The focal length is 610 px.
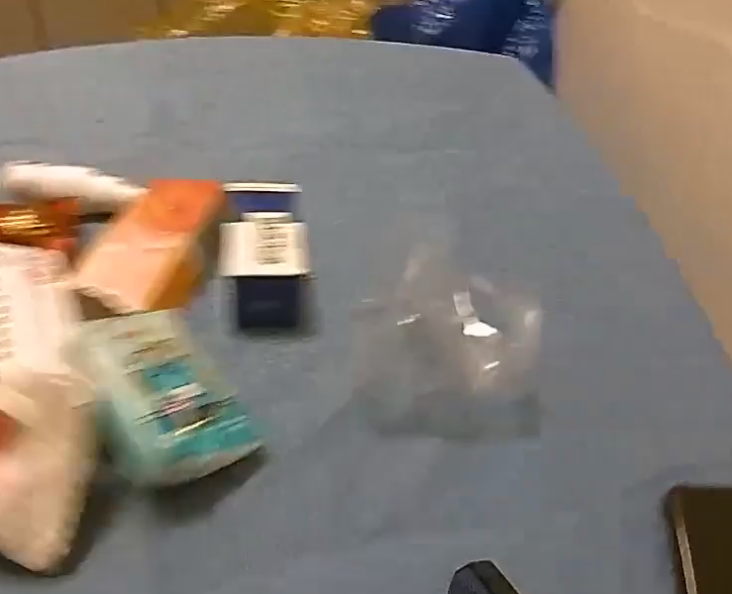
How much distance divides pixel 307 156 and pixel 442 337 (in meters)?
0.178

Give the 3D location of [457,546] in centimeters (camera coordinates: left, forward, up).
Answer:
(-3.9, 22.1, -9.4)

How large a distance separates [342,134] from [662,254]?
24.7 cm

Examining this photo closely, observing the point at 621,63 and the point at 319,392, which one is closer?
the point at 319,392

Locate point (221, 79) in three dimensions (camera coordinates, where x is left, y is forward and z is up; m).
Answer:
(0.116, 0.503, 0.194)

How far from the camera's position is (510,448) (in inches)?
10.22

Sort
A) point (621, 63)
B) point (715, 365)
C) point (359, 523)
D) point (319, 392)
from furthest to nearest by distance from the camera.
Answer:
1. point (621, 63)
2. point (715, 365)
3. point (319, 392)
4. point (359, 523)

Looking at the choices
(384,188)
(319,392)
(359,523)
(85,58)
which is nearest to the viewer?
(359,523)

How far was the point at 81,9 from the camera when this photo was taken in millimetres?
1436

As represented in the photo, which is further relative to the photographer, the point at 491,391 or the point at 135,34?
the point at 135,34

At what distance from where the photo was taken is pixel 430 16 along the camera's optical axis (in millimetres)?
809

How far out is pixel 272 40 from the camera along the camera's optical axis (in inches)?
23.20

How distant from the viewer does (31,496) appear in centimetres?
17.1

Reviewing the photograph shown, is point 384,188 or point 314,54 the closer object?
point 384,188

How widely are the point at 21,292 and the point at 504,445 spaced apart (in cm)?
22.3

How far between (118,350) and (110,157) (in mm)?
231

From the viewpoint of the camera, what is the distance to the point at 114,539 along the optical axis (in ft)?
0.654

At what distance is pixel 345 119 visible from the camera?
1.526 feet

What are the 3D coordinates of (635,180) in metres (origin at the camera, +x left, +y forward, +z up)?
(-0.318, 0.650, 0.140)

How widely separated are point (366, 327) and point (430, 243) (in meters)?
0.084

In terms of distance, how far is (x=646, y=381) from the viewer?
30.3 centimetres

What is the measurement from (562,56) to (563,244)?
549 mm

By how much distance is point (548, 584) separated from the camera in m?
0.213
